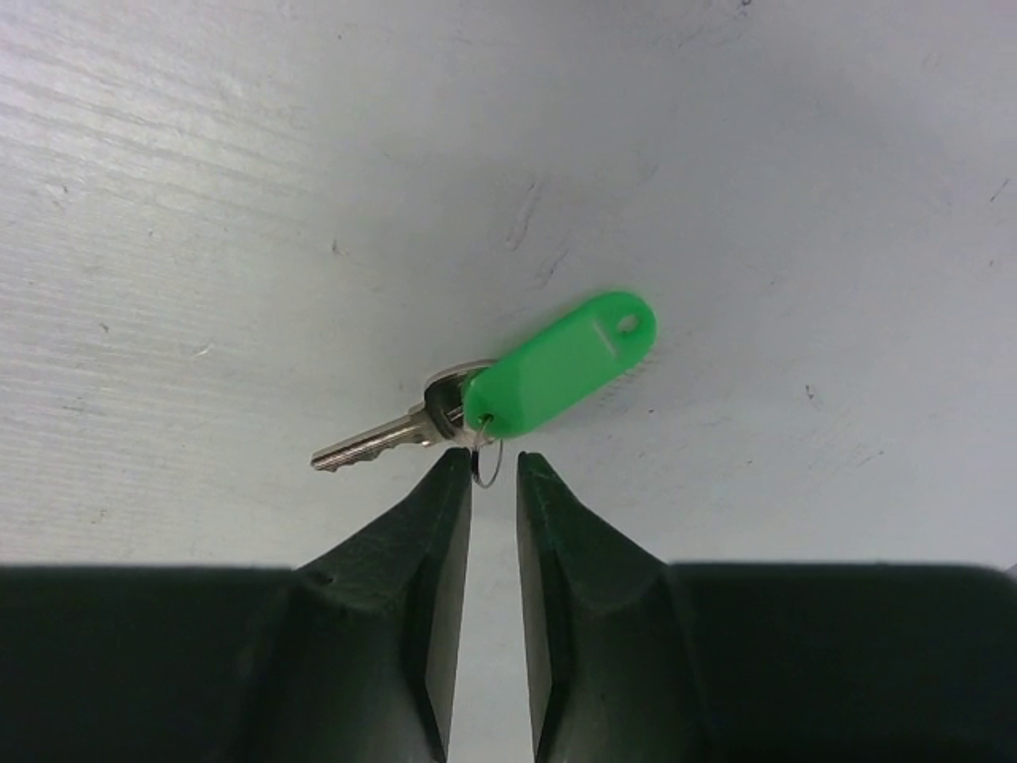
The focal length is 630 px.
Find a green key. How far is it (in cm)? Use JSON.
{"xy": [583, 350], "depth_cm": 14.4}
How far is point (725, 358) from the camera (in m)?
0.16
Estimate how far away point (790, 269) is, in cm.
14.1
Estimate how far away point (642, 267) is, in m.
0.13
